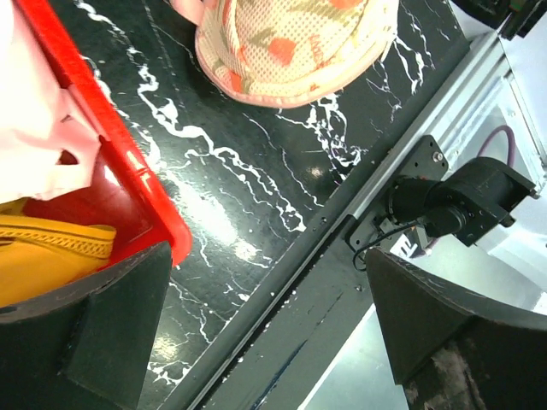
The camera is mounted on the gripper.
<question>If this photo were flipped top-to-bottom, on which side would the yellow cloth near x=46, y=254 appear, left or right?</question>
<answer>left</answer>
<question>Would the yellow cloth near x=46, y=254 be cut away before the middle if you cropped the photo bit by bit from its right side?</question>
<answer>no</answer>
